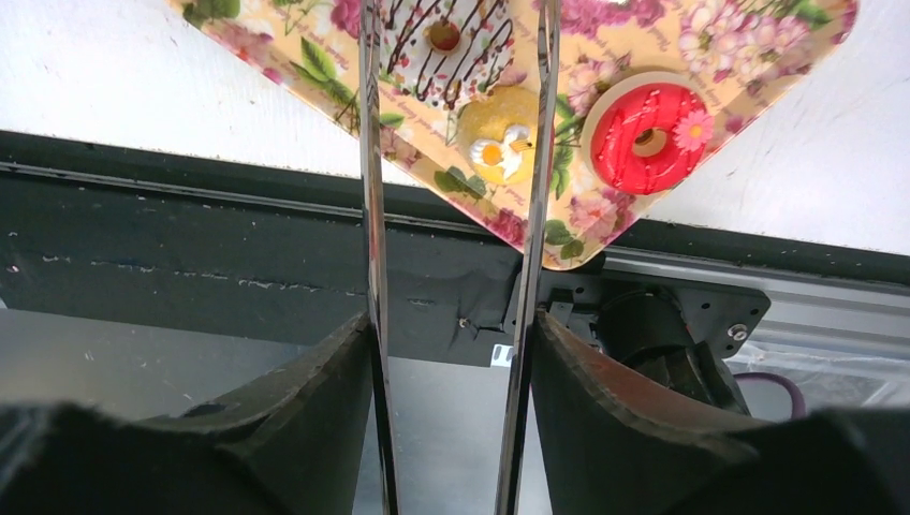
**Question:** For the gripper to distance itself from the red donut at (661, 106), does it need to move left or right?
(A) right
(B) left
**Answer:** B

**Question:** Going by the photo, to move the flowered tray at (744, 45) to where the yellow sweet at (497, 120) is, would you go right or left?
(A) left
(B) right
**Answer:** A

